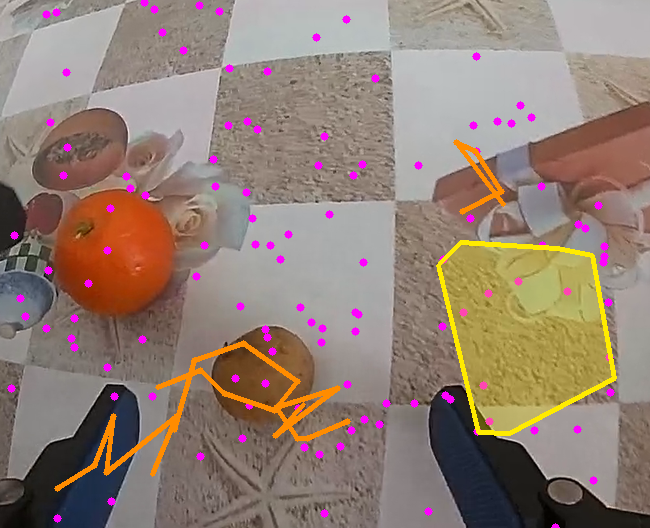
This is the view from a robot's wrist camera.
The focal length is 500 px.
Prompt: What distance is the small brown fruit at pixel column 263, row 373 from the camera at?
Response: Somewhere near 4.6 inches.

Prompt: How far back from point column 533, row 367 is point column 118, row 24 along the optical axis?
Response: Looks like 3.4 inches.

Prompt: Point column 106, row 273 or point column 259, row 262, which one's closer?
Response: Going with point column 106, row 273.

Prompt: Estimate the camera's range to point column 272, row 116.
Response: It's about 6.7 inches away.

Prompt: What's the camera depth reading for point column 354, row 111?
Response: Somewhere near 6.5 inches.

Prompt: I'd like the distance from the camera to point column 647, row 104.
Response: 5.6 inches.

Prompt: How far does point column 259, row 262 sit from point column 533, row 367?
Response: About 3.4 inches apart.

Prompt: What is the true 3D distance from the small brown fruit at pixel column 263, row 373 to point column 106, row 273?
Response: 2.2 inches or so.

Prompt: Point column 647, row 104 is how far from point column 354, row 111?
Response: I get 4.2 inches.

